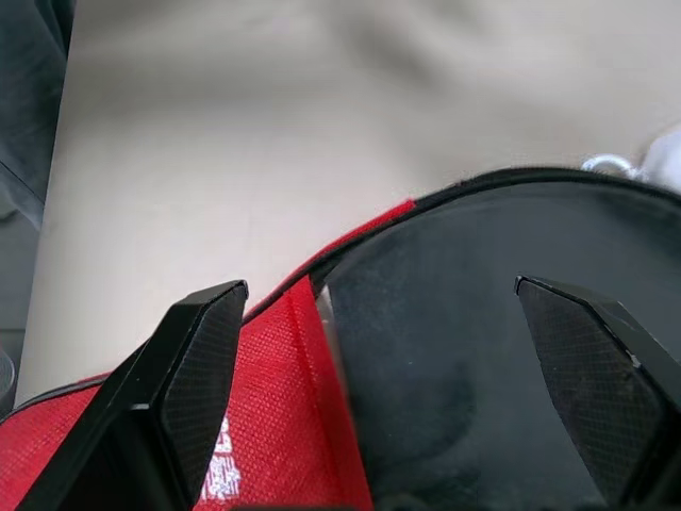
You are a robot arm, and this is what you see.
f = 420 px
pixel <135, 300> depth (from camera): 6.8 in
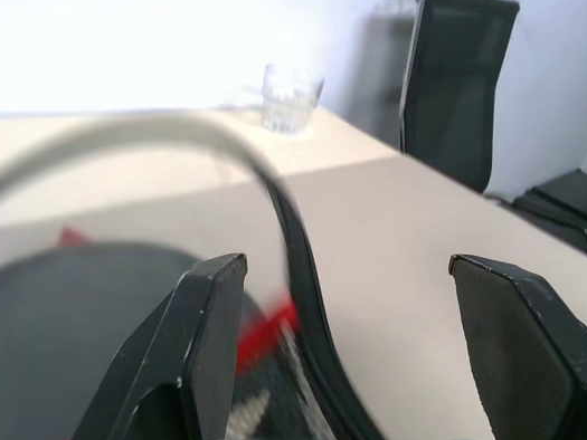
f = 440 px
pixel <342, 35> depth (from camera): 32.7 in
